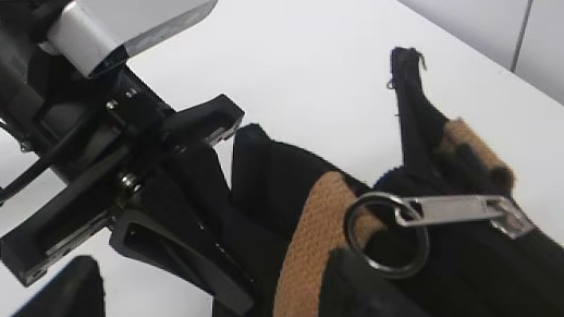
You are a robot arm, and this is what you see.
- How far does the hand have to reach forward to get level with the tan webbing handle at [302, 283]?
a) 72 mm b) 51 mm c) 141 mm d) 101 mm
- b
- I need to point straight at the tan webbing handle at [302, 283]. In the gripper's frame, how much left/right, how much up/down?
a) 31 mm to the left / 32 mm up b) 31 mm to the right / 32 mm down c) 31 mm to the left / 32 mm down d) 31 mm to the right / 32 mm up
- b
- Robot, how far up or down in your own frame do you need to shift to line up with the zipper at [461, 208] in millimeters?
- 8 mm up
